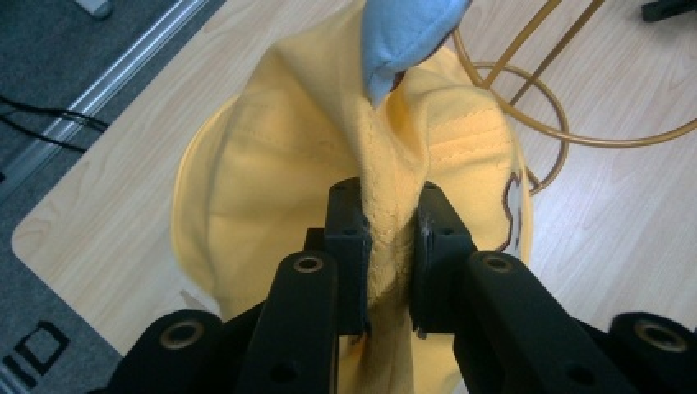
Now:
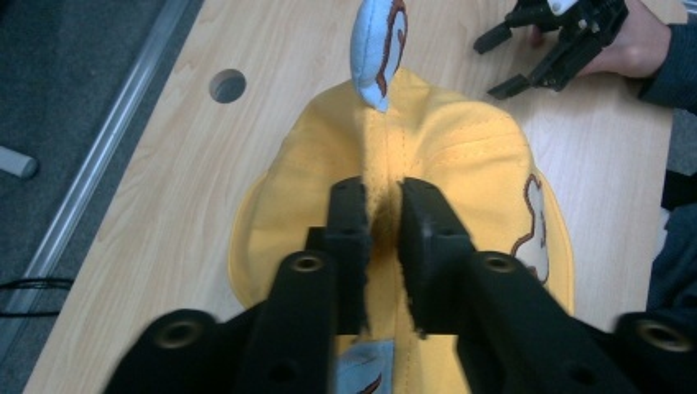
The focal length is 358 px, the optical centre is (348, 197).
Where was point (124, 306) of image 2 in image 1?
[211, 97]
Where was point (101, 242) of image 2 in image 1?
[205, 33]
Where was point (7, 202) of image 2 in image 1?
[72, 36]
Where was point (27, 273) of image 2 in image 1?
[71, 107]
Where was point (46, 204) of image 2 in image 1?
[108, 49]
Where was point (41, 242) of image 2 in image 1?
[93, 83]
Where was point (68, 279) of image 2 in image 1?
[107, 125]
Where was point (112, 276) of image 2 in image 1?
[207, 68]
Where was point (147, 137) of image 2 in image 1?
out of view
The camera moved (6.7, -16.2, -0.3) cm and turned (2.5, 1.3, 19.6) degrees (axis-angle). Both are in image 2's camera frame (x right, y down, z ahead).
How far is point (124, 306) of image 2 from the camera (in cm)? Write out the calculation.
Match in image 1: (211, 97)
Lens distortion: small
Without the rotation = (211, 97) rotated by (-2.5, -1.3, -19.6) degrees = (180, 165)
Parallax in y = 165 - 306 = -141 px
Pixels from centre = 165 - 197 = -32 px
Depth = (focal length * move down - pixels from centre * move ahead) / parallax = (358 * (-16.2) - (-32) * (-0.3)) / (-141) = (-5799.6 - 9.6) / (-141) = -5809.2 / (-141) = 41.2 cm
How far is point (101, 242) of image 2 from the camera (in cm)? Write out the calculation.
Match in image 1: (205, 33)
Lens distortion: small
Without the rotation = (205, 33) rotated by (-2.5, -1.3, -19.6) degrees = (154, 108)
Parallax in y = 108 - 242 = -134 px
Pixels from centre = 108 - 197 = -89 px
Depth = (focal length * move down - pixels from centre * move ahead) / parallax = (358 * (-16.2) - (-89) * (-0.3)) / (-134) = (-5799.6 - 26.7) / (-134) = -5826.3 / (-134) = 43.5 cm
